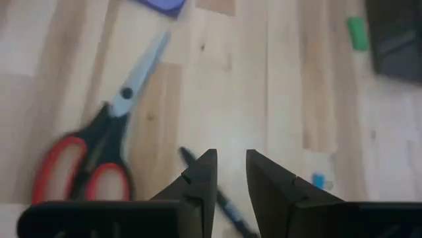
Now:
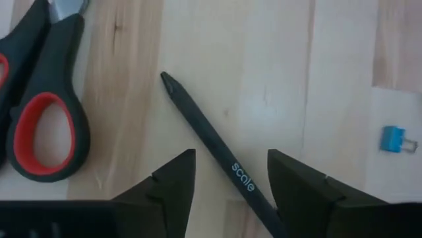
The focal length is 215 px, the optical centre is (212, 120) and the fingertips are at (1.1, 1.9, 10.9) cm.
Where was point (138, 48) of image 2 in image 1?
[164, 131]
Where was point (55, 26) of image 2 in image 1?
[114, 119]
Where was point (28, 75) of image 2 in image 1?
[95, 151]
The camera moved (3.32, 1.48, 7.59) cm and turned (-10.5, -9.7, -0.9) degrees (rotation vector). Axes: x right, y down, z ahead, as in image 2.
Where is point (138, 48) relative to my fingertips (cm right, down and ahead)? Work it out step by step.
Same point in image 1: (164, 131)
Lens distortion: small
With the camera's turn undone = (164, 131) rotated by (10.5, 9.7, 0.9) degrees = (201, 91)
Parallax in x = 201 - 138 = 63 px
Pixels from centre = 201 - 212 = -11 px
Depth = (focal length * move right - pixels from centre * move ahead) / parallax = (215 * 3.32 - (-11) * 7.59) / 63 = (713.8 - (-83.49)) / 63 = 797.29 / 63 = 12.7 cm
Right of the camera = (x - centre x) * depth / focal length = (138 - 212) * 12.7 / 215 = -4.4 cm
Down from the camera = (y - centre y) * depth / focal length = (48 - 120) * 12.7 / 215 = -4.3 cm
Offset = (right, down, depth) - fingertips = (-4.4, -4.3, 12.7) - (1.1, 1.9, 10.9) = (-5.5, -6.2, 1.8) cm
Between the fingers? no
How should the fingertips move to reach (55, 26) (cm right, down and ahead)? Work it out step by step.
Same point in image 1: (114, 119)
Lens distortion: small
With the camera's turn undone = (114, 119) rotated by (10.5, 9.7, 0.9) degrees = (154, 79)
Parallax in x = 154 - 55 = 99 px
Pixels from centre = 154 - 212 = -58 px
Depth = (focal length * move right - pixels from centre * move ahead) / parallax = (215 * 3.32 - (-58) * 7.59) / 99 = (713.8 - (-440.22)) / 99 = 1154.02 / 99 = 11.7 cm
Right of the camera = (x - centre x) * depth / focal length = (55 - 212) * 11.7 / 215 = -8.5 cm
Down from the camera = (y - centre y) * depth / focal length = (26 - 120) * 11.7 / 215 = -5.1 cm
Offset = (right, down, depth) - fingertips = (-8.5, -5.1, 11.7) - (1.1, 1.9, 10.9) = (-9.6, -7.0, 0.8) cm
Between the fingers? no
